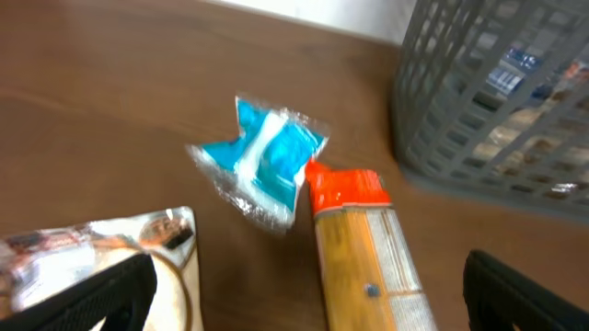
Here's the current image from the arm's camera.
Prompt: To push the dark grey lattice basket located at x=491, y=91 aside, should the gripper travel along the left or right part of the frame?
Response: right

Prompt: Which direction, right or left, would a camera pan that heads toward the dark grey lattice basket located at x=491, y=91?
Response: right

